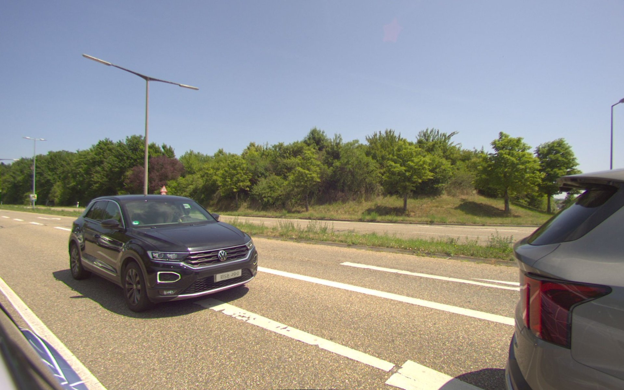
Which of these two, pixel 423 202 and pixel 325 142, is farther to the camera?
pixel 325 142

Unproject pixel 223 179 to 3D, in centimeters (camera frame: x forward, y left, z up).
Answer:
(3747, 967, 166)

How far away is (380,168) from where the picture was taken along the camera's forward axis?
35.5 meters

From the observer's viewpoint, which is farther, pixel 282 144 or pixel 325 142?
pixel 325 142

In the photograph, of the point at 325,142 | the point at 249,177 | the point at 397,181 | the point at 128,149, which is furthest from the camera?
the point at 128,149

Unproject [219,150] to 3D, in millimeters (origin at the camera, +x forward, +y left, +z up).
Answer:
(62500, 16841, 8051)

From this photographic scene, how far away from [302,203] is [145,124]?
17377 mm

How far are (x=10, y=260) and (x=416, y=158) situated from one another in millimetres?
31425

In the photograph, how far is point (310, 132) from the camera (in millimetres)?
44496

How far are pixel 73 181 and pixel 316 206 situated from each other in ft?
206

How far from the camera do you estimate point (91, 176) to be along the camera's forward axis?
63345mm

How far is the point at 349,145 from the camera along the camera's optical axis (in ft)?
107

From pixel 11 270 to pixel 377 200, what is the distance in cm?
2814

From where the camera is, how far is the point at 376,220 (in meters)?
20.9

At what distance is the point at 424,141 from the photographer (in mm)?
35628

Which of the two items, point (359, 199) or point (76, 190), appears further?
point (76, 190)

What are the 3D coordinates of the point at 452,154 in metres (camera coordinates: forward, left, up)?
(35.27, -15.81, 4.12)

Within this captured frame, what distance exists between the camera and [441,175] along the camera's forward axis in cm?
3246

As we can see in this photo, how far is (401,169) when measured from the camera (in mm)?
26443

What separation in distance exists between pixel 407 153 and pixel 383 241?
19669 millimetres

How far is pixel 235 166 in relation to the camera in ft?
120

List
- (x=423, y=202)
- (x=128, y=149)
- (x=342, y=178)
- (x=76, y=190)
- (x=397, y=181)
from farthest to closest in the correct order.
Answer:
(x=76, y=190)
(x=128, y=149)
(x=342, y=178)
(x=423, y=202)
(x=397, y=181)

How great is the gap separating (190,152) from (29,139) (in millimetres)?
19731
